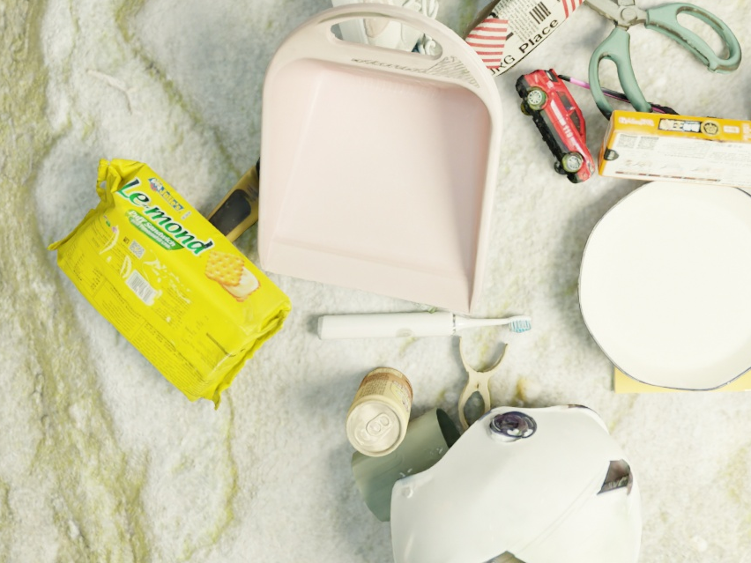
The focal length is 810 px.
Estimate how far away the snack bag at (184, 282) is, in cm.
81.3
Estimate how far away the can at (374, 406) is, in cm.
80.7
